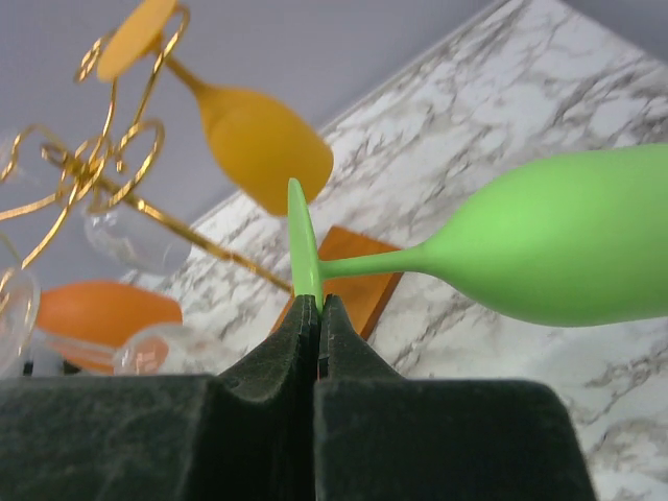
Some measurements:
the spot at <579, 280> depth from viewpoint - 0.151 metres
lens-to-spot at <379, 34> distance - 0.604 metres
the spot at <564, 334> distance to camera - 0.370 metres
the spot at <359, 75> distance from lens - 0.645 metres
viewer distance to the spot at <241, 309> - 0.597 metres
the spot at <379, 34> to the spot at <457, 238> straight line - 0.541 metres
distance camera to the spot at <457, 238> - 0.167 metres
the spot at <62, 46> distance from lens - 0.489 metres
